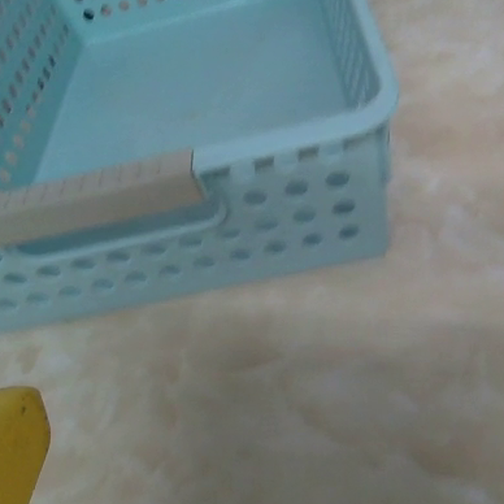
Is the basket located at (144, 120) positioned less than 600 millimetres from the arm's fingertips? (Y/N)
=> Y.
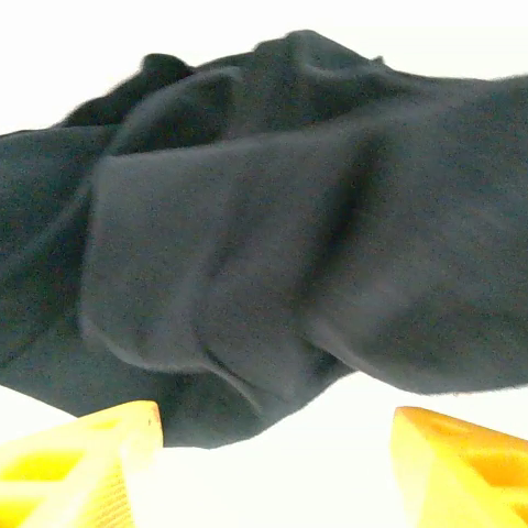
Is the black t-shirt located at (244, 230) positioned less than 110 millimetres from the arm's fingertips? (Y/N)
=> Y.
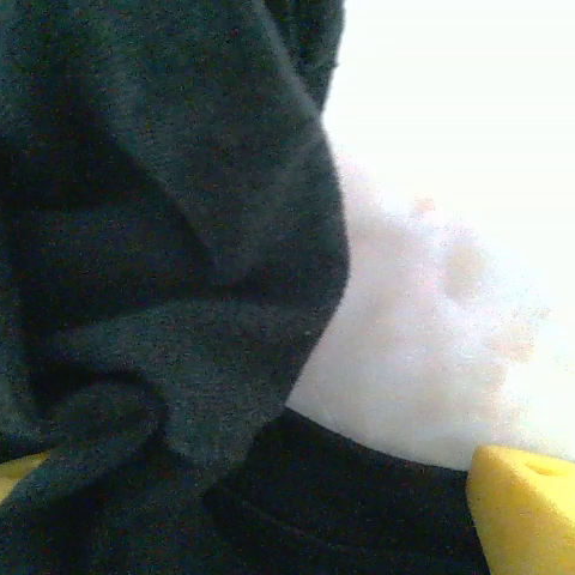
Is the t-shirt located at (125, 260) positioned less than 100 millimetres from the arm's fingertips? (Y/N)
=> Y.
